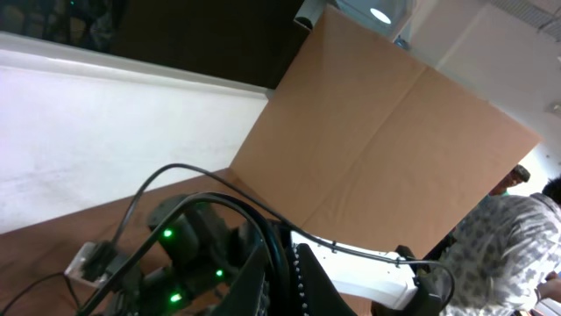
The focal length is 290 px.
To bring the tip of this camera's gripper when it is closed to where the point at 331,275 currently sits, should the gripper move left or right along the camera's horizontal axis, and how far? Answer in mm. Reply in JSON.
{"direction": "right", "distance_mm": 63}

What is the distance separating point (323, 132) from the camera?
1.089 metres

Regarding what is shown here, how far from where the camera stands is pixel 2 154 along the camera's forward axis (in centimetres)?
44.8

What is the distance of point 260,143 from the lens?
119.3cm

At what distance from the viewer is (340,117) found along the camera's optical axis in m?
1.056

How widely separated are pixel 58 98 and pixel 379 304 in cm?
59.4

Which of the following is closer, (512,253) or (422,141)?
(422,141)

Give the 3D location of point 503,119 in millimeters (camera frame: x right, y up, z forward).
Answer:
(684, 119, 873)

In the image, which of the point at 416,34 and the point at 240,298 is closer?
the point at 240,298

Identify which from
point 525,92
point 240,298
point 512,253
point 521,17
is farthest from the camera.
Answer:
point 525,92

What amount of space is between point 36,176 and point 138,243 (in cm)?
26.6

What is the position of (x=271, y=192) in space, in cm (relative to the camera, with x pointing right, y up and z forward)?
(-4.8, -14.5, 120.9)

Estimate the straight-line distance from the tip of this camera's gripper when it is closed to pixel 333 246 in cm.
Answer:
30.9

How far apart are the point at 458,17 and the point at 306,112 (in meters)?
2.428

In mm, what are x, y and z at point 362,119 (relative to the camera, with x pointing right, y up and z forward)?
(288, 139, 1028)

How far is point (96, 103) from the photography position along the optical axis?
528mm

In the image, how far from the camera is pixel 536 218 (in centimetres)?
106.6

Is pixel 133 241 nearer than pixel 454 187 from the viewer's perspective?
Yes

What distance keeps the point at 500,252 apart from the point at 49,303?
56.16 inches

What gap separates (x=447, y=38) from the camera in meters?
2.655

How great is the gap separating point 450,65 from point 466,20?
15.85 inches

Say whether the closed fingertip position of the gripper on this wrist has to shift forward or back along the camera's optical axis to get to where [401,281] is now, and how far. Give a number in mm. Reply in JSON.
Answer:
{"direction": "forward", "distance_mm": 283}

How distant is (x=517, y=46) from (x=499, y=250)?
2309 mm

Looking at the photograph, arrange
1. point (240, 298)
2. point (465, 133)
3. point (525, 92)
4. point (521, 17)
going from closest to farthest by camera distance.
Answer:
point (240, 298)
point (465, 133)
point (521, 17)
point (525, 92)

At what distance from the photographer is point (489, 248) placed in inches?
45.82

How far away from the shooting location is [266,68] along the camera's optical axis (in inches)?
41.00

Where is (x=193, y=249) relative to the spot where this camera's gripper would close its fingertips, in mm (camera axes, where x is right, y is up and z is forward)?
(-102, -71, 232)
